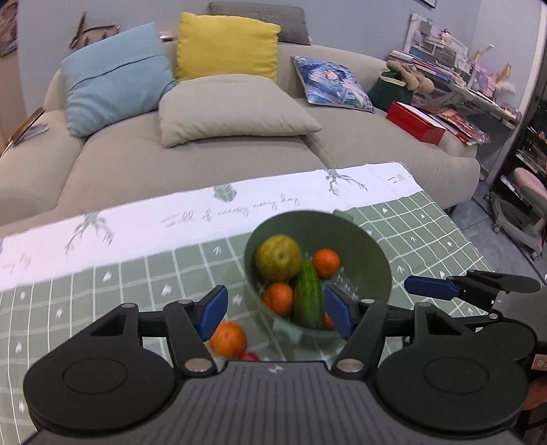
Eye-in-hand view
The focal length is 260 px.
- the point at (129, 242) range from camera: 39.9 cm.
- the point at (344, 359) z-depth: 6.1 cm.
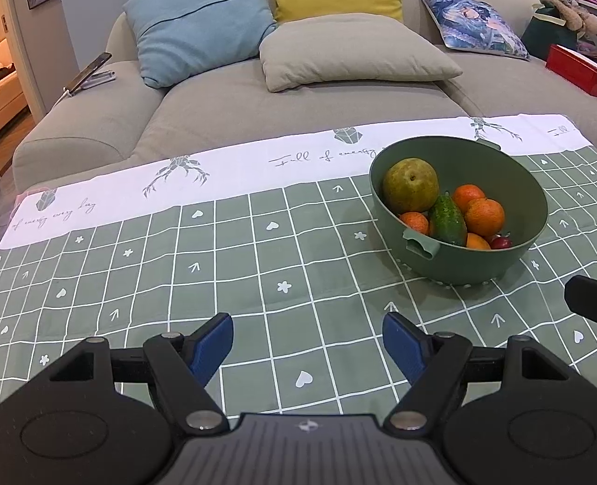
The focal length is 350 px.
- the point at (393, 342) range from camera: 13.3 cm.
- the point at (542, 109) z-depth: 63.8 cm.
